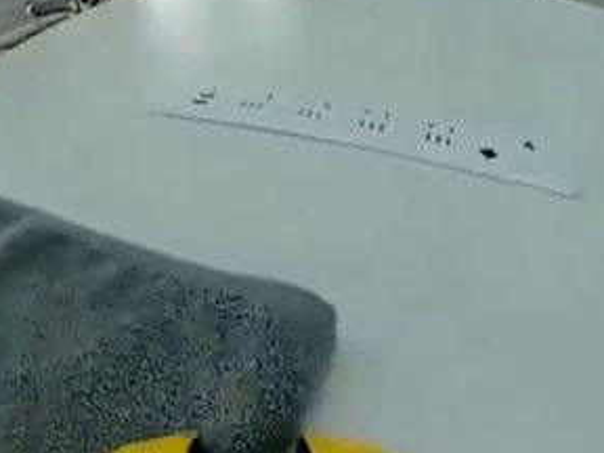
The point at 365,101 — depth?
about 295 mm
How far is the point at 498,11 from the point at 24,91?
about 568 mm
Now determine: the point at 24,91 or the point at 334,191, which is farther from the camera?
the point at 24,91
